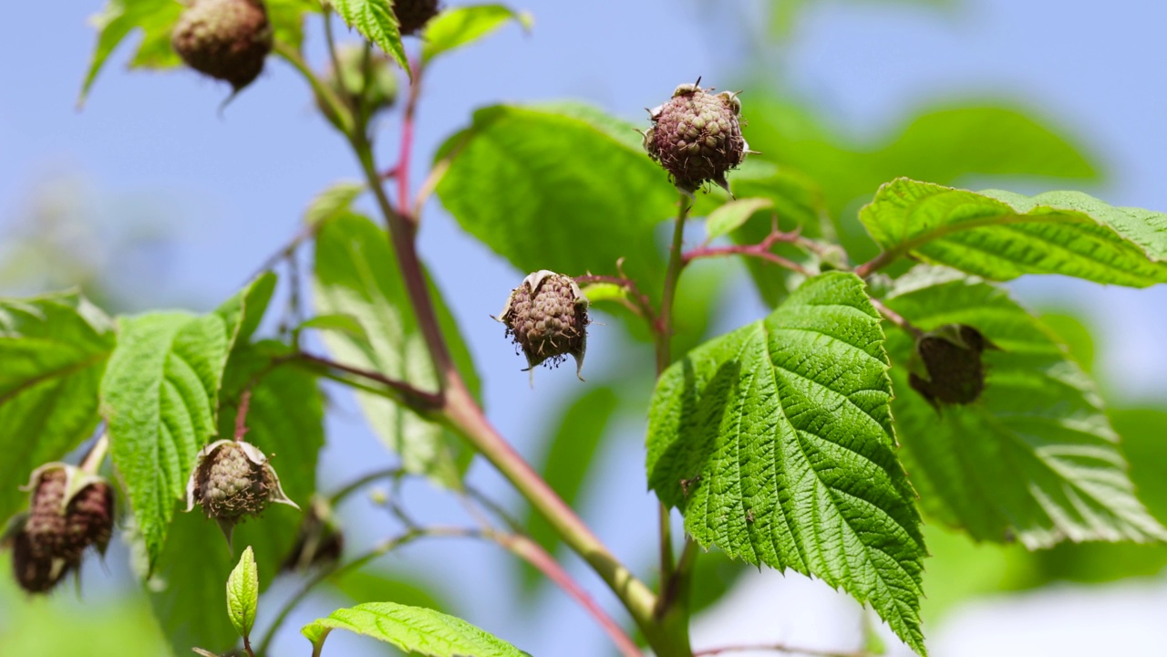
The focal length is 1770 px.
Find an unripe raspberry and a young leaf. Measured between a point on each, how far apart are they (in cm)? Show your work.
Unripe raspberry: pixel (233, 483), depth ≈ 28.1 cm
Young leaf: pixel (795, 448), depth ≈ 26.2 cm
Difference across the image ≈ 8.7 cm
Depth difference = 28.1 - 26.2 = 1.9 cm
Total distance = sqrt(difference across the image^2 + depth difference^2) = sqrt(8.7^2 + 1.9^2) = 8.9 cm
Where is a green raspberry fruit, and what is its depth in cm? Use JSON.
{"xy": [547, 319], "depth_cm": 26.0}
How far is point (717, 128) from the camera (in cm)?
26.1
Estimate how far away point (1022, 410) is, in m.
0.330
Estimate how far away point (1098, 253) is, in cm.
27.9
